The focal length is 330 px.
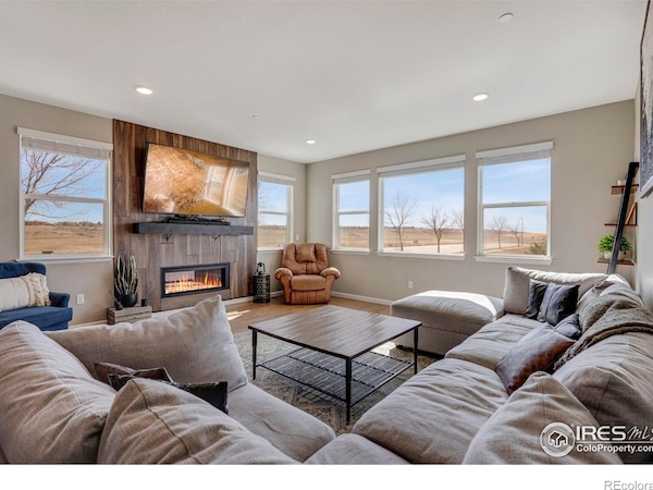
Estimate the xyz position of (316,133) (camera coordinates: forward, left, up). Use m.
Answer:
(4.45, 0.14, 1.52)

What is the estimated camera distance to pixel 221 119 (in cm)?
392

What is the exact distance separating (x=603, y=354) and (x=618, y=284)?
155cm

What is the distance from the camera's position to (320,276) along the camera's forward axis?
18.4 feet

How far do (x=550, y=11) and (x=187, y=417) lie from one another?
9.10ft

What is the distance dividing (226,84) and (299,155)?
8.96 feet

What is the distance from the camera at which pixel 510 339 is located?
7.32 feet

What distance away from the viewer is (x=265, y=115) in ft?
12.4

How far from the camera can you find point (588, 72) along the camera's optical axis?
2.77m

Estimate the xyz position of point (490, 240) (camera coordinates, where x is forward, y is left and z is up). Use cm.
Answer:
(431, -215, 7)

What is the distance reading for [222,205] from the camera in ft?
16.4

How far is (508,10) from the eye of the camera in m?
1.99

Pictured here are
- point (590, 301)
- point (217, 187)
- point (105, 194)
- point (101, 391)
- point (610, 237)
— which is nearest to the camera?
point (101, 391)

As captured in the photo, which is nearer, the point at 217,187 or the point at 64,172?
the point at 64,172

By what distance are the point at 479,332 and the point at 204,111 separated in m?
3.53

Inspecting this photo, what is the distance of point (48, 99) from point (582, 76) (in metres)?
5.12

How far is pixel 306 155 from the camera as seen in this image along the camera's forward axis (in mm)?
5674

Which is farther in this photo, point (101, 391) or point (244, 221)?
point (244, 221)

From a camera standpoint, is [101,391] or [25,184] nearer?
[101,391]

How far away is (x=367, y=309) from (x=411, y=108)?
2.83 meters

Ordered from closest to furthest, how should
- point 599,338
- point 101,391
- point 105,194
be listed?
point 101,391 < point 599,338 < point 105,194

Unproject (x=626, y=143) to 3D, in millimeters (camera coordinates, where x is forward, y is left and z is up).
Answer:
(3344, -3057, 1039)

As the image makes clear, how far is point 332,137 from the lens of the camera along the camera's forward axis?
4648mm
